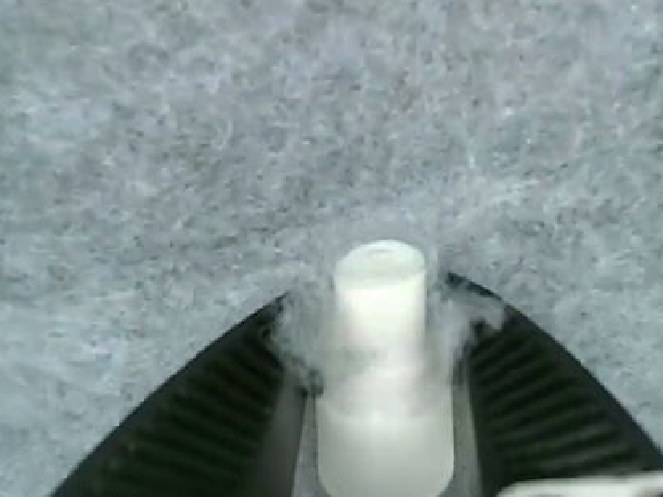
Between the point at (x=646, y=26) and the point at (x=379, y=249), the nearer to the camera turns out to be the point at (x=646, y=26).
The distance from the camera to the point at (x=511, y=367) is 0.105 m.
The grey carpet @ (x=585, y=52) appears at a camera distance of 0.102 m.
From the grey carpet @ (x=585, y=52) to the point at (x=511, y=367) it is 0.047 m.
